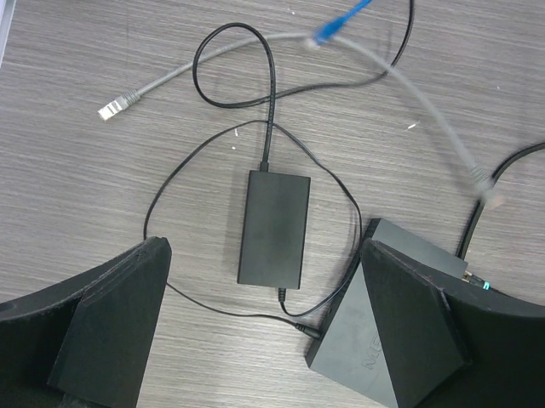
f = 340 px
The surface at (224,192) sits 13.3 in from the camera.
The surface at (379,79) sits 14.1 in from the camera.
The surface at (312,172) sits 13.6 in from the camera.
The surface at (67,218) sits 12.8 in from the camera.
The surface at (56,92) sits 13.1 in from the camera.
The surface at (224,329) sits 12.9 in from the camera.
